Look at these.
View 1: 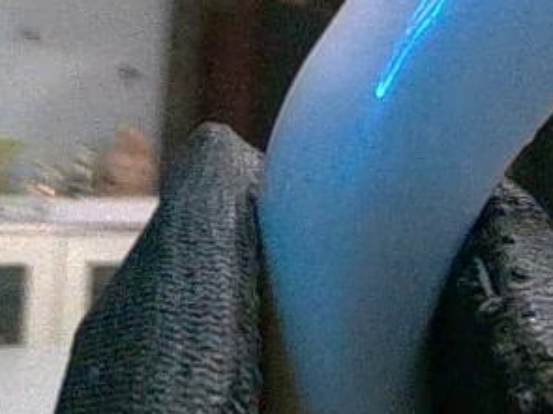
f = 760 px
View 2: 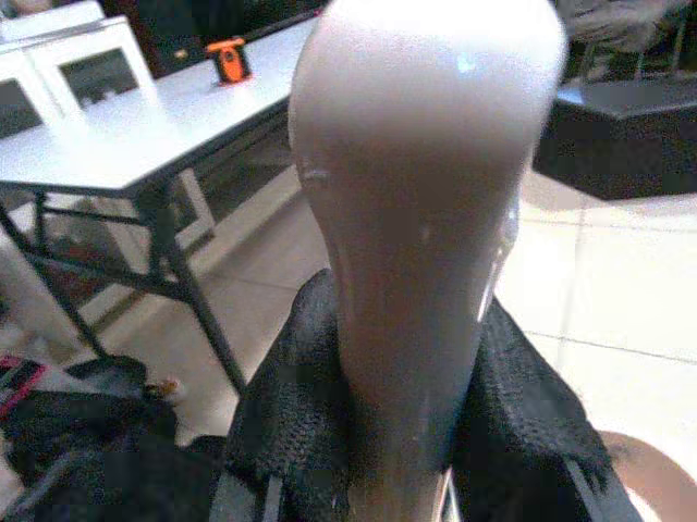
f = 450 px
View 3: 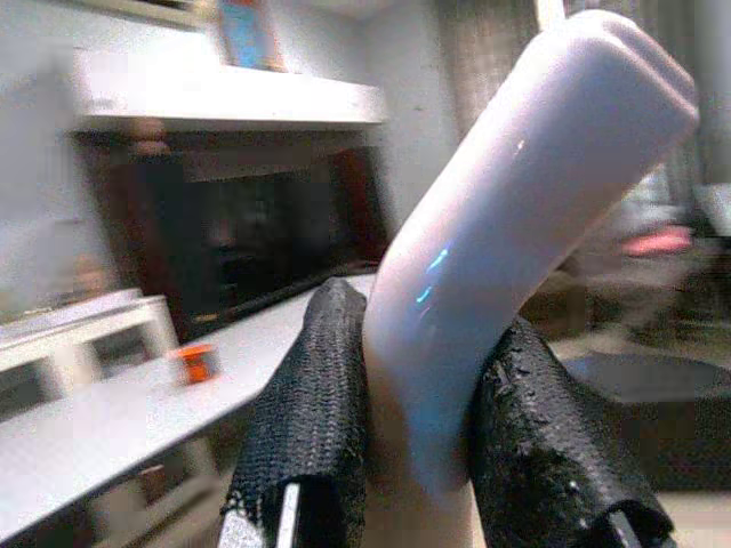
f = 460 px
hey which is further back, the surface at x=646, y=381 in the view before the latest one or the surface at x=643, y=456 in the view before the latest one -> The surface at x=646, y=381 in the view before the latest one.
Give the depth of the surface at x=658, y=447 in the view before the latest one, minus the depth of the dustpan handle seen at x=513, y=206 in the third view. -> 332 millimeters.
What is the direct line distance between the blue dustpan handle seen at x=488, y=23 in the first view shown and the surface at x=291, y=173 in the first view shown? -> 22 millimeters.
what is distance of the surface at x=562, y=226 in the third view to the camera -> 66 millimeters.
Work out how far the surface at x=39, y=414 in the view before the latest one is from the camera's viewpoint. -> 826 millimeters.
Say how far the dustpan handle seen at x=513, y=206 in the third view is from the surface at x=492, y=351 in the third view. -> 22 millimeters.
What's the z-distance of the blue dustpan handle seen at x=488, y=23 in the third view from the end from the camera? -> 66 millimeters.
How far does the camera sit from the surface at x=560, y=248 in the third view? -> 68 millimeters.
